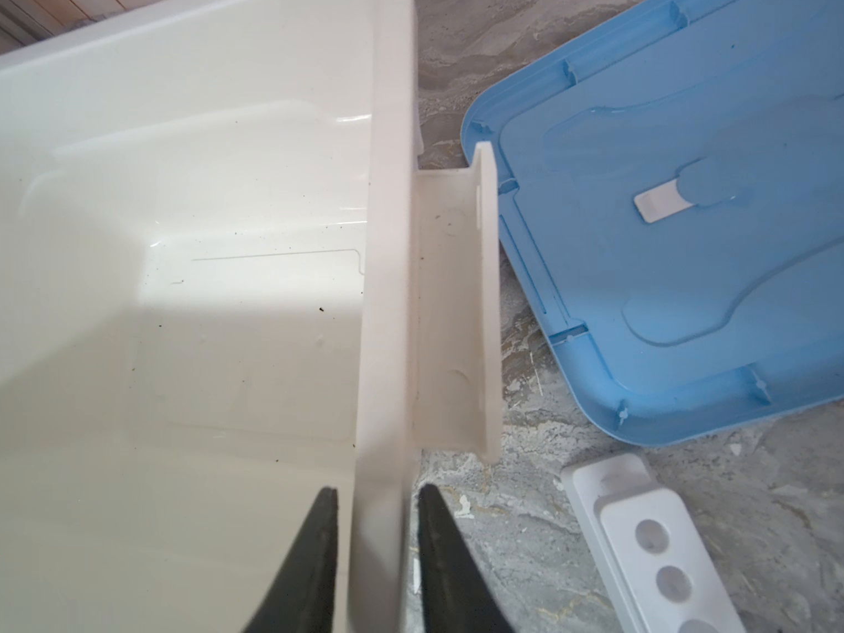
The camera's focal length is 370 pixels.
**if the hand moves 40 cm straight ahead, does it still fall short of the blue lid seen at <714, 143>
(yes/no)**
No

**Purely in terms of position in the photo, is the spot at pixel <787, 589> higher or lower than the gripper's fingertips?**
Lower

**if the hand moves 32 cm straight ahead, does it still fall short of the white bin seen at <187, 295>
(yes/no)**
No

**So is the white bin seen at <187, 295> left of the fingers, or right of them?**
Left

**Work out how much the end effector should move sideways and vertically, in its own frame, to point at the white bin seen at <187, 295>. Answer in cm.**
16.4 cm left, 6.1 cm down

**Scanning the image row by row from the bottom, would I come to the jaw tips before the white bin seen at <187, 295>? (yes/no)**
Yes

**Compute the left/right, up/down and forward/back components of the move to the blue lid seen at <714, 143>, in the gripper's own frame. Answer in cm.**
21.6 cm right, 6.2 cm up, 18.4 cm forward

